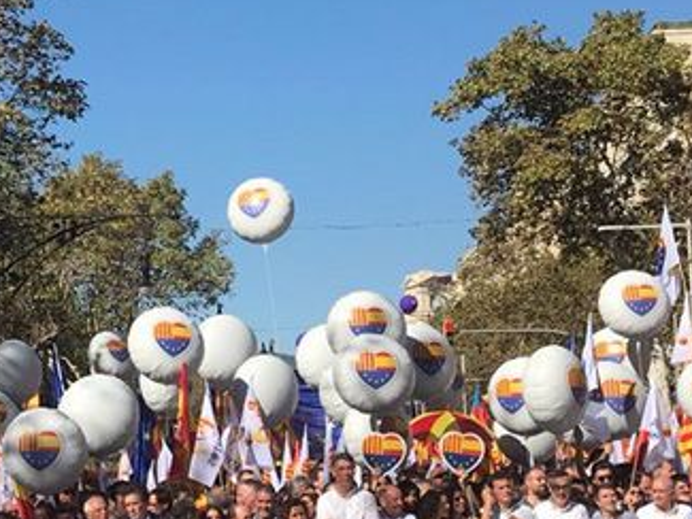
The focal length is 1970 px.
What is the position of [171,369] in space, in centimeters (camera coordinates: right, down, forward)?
(-244, 153, 2739)

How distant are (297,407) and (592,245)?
29.2m

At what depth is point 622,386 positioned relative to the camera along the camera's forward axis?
3050cm

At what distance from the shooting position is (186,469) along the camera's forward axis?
24595mm

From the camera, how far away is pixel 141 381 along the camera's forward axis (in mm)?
30886

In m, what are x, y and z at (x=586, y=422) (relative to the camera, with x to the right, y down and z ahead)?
(3.57, 2.43, 29.75)

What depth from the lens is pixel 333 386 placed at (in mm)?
25111

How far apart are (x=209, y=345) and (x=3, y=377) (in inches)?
149

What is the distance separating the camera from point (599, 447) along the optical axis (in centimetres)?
3327

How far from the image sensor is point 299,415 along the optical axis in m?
30.3

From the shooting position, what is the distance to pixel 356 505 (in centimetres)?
1378

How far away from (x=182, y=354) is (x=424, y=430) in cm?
533

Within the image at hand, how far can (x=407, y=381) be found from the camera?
74.5 ft

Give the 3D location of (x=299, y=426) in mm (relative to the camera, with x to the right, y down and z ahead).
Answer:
(-738, 2616, 30839)

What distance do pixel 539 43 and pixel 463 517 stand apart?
4099cm

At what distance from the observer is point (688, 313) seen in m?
30.7
